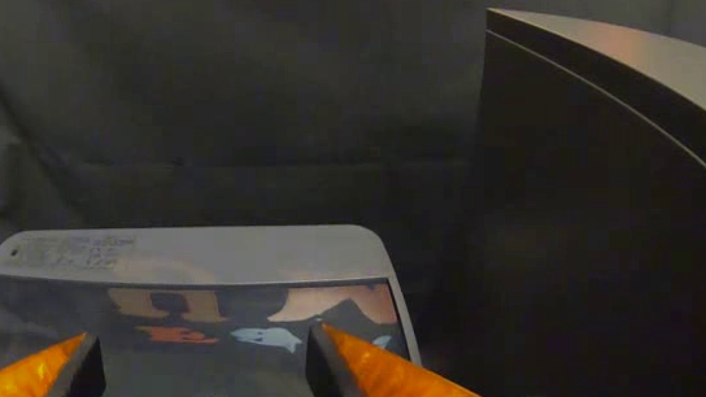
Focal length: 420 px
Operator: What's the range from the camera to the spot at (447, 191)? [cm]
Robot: 73.5 centimetres
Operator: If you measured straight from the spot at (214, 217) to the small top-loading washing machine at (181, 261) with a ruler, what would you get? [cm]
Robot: 39.4 centimetres
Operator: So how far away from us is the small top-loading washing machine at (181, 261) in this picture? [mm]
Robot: 338 millimetres
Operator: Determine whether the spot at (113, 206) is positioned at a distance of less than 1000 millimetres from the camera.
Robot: Yes
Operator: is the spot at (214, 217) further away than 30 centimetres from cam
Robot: Yes
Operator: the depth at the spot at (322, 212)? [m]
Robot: 0.734 metres
